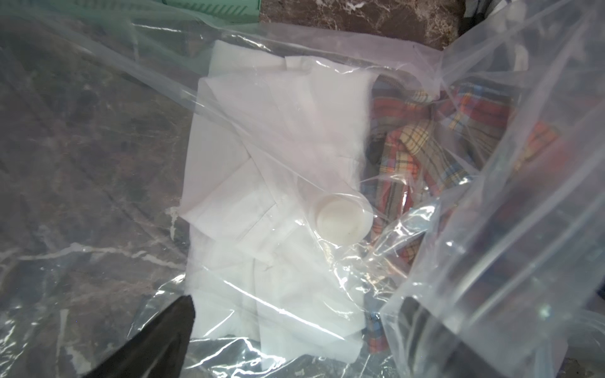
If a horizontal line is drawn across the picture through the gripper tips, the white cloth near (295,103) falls above it.
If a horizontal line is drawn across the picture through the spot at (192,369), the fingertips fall above it.
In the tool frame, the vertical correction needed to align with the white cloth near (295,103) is 6.1 cm up.
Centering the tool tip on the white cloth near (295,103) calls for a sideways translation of 0.3 cm left.
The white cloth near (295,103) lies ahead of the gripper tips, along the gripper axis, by 17.7 cm.
